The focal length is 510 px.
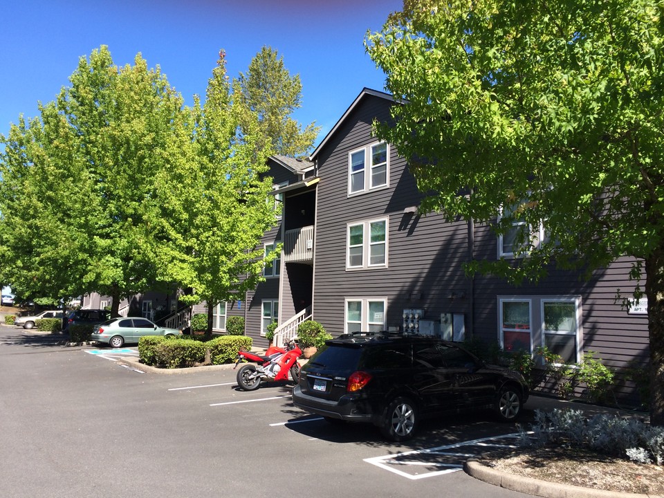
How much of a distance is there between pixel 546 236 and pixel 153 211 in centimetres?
1577

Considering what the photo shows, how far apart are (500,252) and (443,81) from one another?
27.6 ft

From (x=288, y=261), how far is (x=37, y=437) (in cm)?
1578

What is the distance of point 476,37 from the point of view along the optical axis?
735 cm

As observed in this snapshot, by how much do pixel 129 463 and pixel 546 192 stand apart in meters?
6.78

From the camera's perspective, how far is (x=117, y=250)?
75.3ft

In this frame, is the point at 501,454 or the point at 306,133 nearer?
the point at 501,454

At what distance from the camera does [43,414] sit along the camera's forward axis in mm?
9875

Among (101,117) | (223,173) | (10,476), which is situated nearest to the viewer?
(10,476)

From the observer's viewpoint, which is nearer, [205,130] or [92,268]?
[205,130]

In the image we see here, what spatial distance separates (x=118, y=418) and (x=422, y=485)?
6242mm

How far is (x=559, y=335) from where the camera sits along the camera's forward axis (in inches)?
504

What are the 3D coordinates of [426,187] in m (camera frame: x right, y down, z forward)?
(1.59, -1.04, 8.57)

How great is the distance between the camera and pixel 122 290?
24.7m

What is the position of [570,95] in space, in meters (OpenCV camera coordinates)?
(2.78, -1.78, 5.92)

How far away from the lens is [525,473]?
6.17m

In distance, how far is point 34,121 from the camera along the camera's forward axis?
89.6 ft

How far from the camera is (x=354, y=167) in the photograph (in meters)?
20.3

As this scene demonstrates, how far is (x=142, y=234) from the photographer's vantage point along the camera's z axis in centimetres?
2069

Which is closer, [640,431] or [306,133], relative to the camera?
[640,431]

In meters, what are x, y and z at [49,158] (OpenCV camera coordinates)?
(-13.21, -4.25, 23.75)

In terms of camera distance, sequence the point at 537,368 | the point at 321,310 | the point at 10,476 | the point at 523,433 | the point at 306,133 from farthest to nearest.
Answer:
the point at 306,133
the point at 321,310
the point at 537,368
the point at 523,433
the point at 10,476

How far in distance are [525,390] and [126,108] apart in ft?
71.5
